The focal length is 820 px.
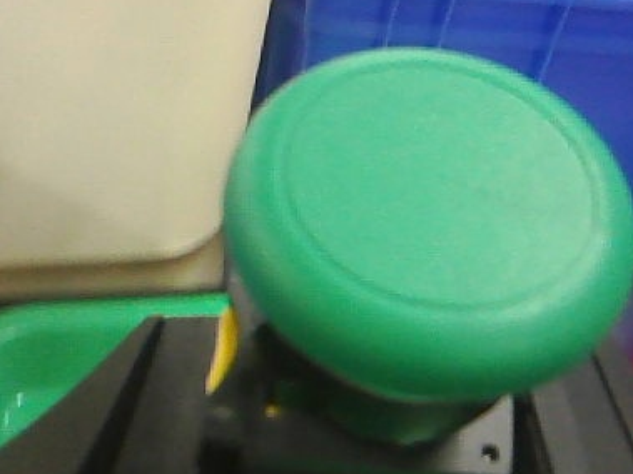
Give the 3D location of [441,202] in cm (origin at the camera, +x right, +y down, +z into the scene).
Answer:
(1.1, -0.3, 7.5)

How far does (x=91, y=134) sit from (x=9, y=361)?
99mm

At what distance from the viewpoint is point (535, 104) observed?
0.264 feet

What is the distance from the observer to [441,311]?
7.1 centimetres

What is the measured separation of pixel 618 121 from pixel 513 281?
0.430 meters

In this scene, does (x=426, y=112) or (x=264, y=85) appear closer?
(x=426, y=112)

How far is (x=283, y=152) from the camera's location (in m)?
0.078

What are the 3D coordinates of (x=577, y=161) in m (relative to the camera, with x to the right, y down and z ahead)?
(0.025, -0.007, 0.079)

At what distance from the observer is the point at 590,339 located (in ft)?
0.244

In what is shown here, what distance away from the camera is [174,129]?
1.234 ft

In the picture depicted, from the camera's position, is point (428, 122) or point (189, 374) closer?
point (428, 122)

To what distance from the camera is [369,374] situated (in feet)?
0.241

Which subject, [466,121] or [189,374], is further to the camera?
[189,374]

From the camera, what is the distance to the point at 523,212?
0.249 feet

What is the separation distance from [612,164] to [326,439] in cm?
4.1

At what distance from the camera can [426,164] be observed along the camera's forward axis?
0.076 metres

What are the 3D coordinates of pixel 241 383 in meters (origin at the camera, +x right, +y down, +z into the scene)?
(-0.008, 0.016, 0.093)

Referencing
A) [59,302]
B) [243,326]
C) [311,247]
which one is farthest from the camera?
[59,302]

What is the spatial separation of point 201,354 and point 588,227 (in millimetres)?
52

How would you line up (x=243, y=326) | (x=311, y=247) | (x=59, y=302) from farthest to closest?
(x=59, y=302) → (x=243, y=326) → (x=311, y=247)

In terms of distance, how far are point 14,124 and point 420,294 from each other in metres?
0.315

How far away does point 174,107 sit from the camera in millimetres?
367

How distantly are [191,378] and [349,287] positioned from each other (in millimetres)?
37
